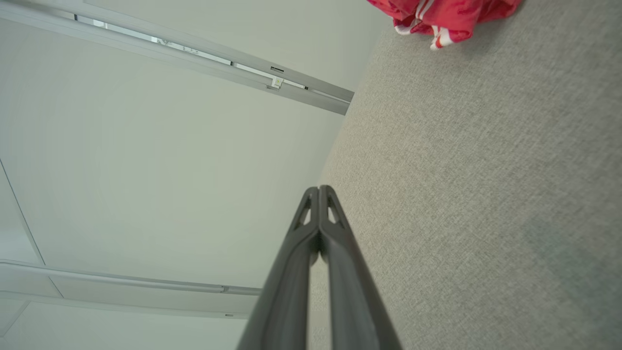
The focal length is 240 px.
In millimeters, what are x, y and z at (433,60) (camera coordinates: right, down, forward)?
(112, -104, 217)

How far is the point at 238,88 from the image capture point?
665mm

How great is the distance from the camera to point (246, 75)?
2.135ft

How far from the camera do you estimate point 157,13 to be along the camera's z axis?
1.826 feet

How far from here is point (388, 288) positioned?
208mm

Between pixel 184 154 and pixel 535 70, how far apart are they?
2.684 ft

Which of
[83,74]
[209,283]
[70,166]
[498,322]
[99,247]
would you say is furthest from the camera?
[209,283]

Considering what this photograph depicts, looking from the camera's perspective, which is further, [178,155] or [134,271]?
[134,271]

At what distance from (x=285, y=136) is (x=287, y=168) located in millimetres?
121

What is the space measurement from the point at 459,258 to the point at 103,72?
2.787ft

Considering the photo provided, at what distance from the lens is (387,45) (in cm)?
31.9

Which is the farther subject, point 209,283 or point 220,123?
point 209,283

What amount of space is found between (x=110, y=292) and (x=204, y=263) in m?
0.470

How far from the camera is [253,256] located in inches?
41.58

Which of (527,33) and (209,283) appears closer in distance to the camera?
(527,33)

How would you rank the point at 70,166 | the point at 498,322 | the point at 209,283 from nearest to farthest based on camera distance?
the point at 498,322 → the point at 70,166 → the point at 209,283

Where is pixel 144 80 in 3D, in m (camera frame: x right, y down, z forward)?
(-0.448, -0.249, 0.629)

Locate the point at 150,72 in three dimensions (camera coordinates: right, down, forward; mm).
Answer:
(-424, -267, 620)

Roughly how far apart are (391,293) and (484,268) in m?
0.087

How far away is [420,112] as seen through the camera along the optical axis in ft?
0.713

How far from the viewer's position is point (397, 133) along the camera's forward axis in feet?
0.800

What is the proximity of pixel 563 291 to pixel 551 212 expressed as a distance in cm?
3.7

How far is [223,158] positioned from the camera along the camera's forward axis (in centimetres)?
77.6
